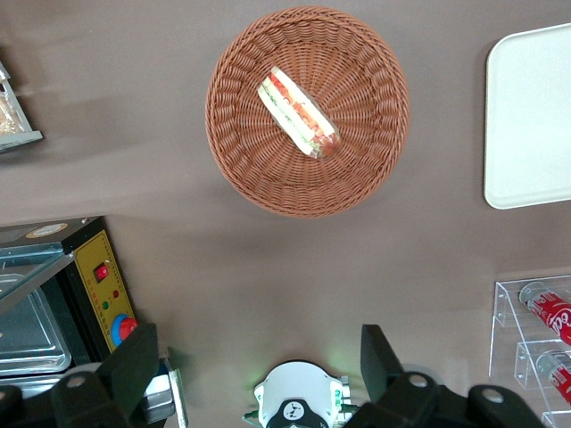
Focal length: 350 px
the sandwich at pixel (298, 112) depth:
45.2 centimeters
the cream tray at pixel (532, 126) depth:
53.6 centimeters
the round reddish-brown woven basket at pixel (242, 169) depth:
54.9 centimeters
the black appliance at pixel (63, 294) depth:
52.1 centimeters
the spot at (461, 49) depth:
50.3 centimeters
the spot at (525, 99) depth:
52.3 centimeters
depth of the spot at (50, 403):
9.8 centimeters
